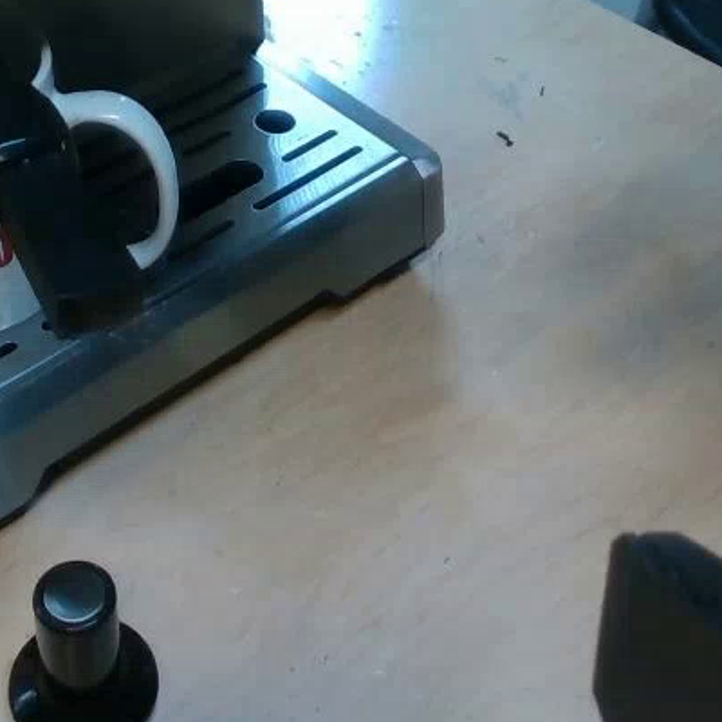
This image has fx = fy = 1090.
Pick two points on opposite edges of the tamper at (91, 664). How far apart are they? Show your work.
True size: about 4.6 cm
Opposite edges: (25, 645), (157, 683)
Size in pixels = sqrt((157 - 25)^2 + (683 - 645)^2) = 137 px
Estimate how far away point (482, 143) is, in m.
0.591
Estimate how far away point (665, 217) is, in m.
0.557
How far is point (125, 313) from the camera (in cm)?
23.8
